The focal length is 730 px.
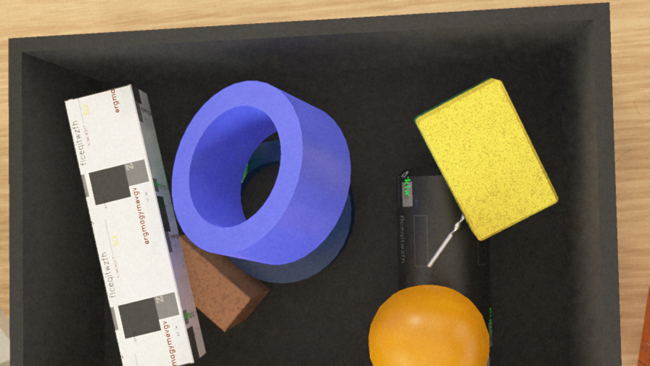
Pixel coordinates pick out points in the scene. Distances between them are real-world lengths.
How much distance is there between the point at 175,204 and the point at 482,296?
8.42 inches

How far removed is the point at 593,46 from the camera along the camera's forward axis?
16.87 inches

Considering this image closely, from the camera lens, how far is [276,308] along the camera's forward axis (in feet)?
1.87

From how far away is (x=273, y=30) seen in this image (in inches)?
17.97

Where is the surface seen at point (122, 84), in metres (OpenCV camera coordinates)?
(-0.165, -0.080, 0.595)

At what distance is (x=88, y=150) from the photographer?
489 millimetres

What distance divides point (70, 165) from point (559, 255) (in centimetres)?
36.8

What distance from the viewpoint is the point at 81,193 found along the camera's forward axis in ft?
1.83

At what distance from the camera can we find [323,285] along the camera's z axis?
565mm

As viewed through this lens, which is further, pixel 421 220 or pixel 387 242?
pixel 387 242

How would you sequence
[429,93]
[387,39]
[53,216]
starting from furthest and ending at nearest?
[429,93] > [53,216] > [387,39]

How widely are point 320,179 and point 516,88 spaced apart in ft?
0.66

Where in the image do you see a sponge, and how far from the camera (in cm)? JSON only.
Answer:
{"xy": [487, 158], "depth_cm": 44.9}

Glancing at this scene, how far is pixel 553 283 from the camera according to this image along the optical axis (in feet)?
1.77

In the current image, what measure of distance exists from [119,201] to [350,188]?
0.561 ft

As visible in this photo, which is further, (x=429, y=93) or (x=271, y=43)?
(x=429, y=93)

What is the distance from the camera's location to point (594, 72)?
0.43 m

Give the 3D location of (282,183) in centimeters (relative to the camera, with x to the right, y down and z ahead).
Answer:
(-2.4, 0.0, 41.6)

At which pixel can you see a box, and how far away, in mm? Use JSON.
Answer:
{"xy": [220, 286], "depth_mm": 516}
